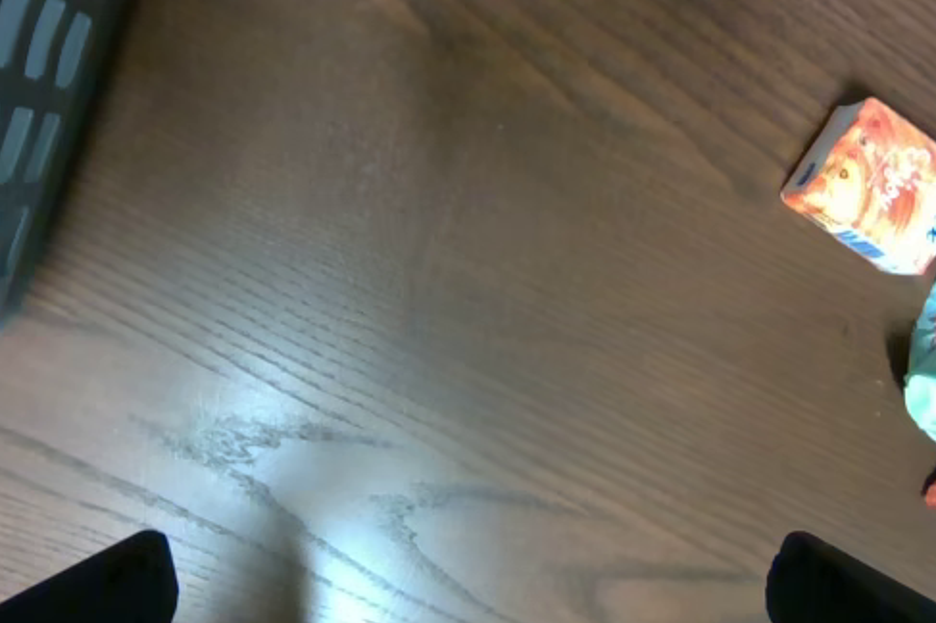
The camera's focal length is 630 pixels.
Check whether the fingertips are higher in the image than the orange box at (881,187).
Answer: No
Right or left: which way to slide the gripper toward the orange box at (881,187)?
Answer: Right
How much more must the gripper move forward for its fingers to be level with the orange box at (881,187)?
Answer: About 21.7cm
